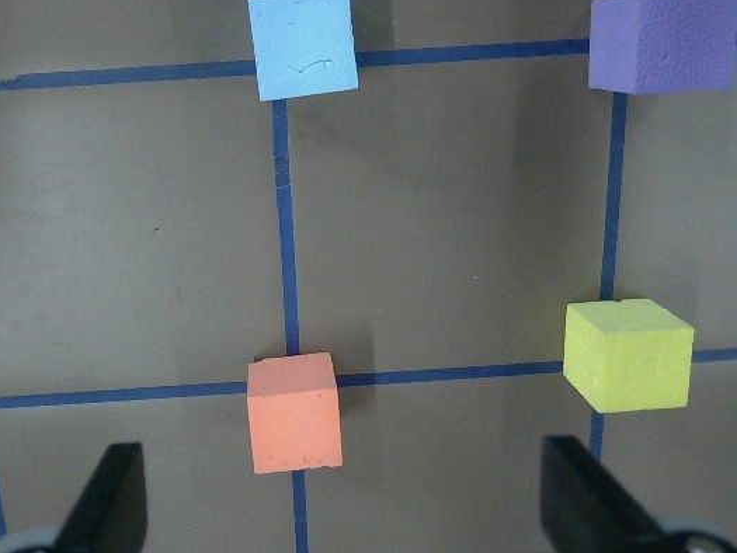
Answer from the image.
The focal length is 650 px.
my fingertips and the yellow cube @ <628, 355>, less than 0.45 m apart? (Y/N)
=> Y
